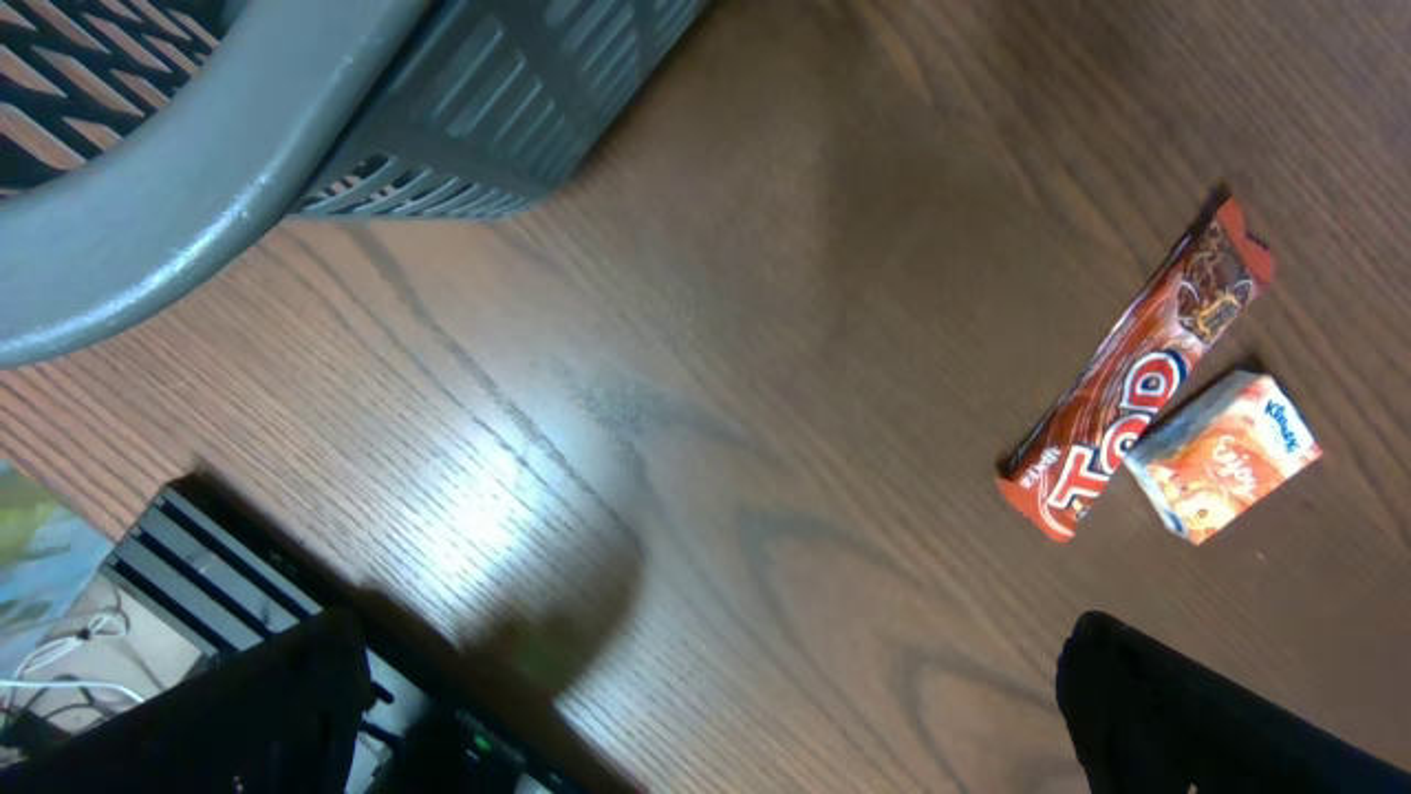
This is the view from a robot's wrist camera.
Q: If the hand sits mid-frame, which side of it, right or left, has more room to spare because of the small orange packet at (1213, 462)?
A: Left.
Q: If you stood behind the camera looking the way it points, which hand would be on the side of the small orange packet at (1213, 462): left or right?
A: Right.
